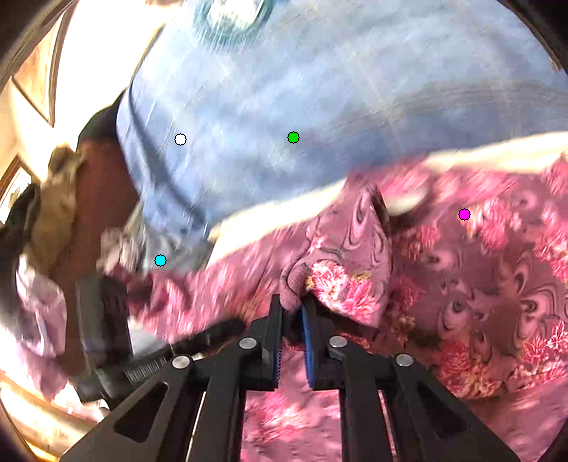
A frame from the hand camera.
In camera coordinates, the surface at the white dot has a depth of 13.6 inches.
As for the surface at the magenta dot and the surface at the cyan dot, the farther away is the surface at the cyan dot.
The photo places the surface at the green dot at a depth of 10.5 inches.
